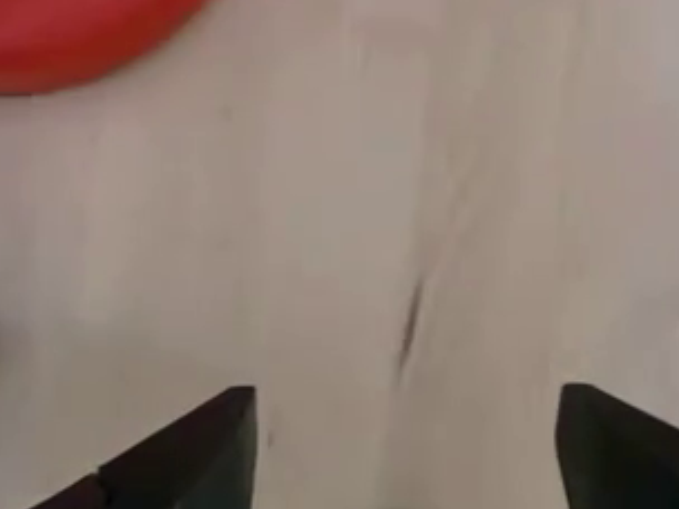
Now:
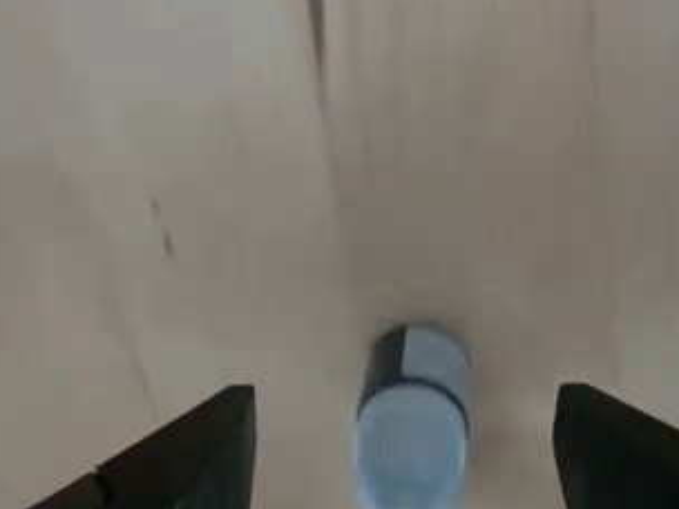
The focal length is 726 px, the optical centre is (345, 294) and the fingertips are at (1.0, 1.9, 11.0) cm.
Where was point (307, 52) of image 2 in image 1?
[394, 360]
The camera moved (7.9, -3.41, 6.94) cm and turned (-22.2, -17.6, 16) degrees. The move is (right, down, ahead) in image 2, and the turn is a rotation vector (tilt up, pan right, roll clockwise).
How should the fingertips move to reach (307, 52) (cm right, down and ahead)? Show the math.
In image 1: (394, 360)
Lens distortion: small
Without the rotation = (394, 360) rotated by (22.2, 17.6, -16) degrees = (615, 14)
Parallax in x = 615 − 307 = 308 px
Pixels from centre = 615 − 345 = 270 px
Depth = (focal length × move right − pixels from centre × move ahead) / parallax = (726 × 7.9 − 270 × 6.94) / 308 = (5735.4 − 1873.8) / 308 = 3861.6 / 308 = 12.5 cm
Right of the camera = (x − centre x) × depth / focal length = (307 − 345) × 12.5 / 726 = -0.7 cm
Down from the camera = (y − centre y) × depth / focal length = (52 − 294) × 12.5 / 726 = -4.2 cm
Offset = (right, down, depth) − fingertips = (-0.7, -4.2, 12.5) − (1.0, 1.9, 11.0) = (-1.7, -6.1, 1.5) cm
If I closed now, would that point be between the fingertips? no
